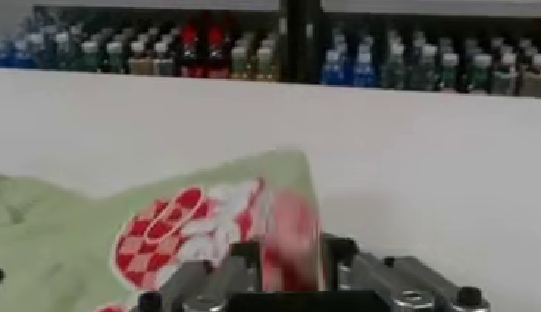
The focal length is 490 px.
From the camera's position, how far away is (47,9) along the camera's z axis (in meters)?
1.648

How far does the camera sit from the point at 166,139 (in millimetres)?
460

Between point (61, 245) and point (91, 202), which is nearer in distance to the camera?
point (61, 245)

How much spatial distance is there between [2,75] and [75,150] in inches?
9.10

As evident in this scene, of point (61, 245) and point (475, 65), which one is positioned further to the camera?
point (475, 65)

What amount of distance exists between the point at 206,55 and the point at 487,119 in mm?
987

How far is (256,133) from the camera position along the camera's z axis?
46.5cm

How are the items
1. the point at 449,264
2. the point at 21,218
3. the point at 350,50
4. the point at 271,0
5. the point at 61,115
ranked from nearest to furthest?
the point at 449,264 < the point at 21,218 < the point at 61,115 < the point at 271,0 < the point at 350,50

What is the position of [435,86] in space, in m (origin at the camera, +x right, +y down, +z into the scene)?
(0.442, -0.186, 1.287)

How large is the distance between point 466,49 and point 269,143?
3.433 ft

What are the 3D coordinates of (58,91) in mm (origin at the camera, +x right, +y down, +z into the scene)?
(-239, -72, 550)

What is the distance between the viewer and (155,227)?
0.332 m

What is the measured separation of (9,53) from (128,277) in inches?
54.08

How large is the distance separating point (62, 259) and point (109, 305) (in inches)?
2.22

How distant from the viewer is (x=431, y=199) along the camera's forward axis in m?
0.375

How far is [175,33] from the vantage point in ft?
4.829

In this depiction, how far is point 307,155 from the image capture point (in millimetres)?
431

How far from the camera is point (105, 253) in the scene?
1.060 ft

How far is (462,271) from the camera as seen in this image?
31.2cm

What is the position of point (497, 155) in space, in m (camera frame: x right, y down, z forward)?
(0.200, -0.001, 0.424)

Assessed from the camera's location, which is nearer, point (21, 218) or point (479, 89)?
point (21, 218)

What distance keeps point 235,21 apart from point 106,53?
1.318 ft

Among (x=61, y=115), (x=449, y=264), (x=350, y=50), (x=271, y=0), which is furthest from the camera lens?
(x=350, y=50)
